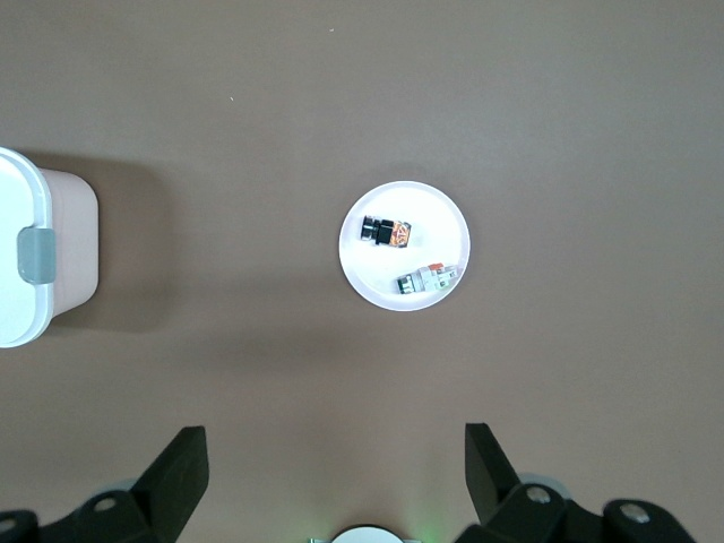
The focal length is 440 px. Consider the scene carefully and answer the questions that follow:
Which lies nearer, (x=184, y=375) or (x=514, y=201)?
(x=514, y=201)

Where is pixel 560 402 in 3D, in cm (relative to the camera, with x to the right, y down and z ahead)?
(30.0, 19.7, 66.6)

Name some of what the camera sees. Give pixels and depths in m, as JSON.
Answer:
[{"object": "green button", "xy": [428, 278], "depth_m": 0.621}, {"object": "switch", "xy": [385, 232], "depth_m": 0.623}]

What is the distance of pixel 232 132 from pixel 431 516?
2.202 ft

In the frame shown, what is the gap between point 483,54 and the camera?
593mm

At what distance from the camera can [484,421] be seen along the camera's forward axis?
676mm

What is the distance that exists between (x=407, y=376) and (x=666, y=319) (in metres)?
0.391

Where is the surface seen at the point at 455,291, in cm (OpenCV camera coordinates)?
(13.4, 2.7, 64.6)

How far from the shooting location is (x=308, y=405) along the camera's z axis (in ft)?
2.244

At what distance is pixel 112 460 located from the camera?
0.715 m

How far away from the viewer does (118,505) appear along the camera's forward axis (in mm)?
103

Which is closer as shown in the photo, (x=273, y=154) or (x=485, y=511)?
(x=485, y=511)

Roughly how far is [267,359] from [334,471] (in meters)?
0.213

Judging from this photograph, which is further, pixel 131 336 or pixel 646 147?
pixel 131 336

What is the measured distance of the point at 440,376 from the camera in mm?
668

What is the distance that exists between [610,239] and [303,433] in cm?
54.6

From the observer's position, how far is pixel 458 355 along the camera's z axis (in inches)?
26.03

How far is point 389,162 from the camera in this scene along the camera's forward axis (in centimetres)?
62.1
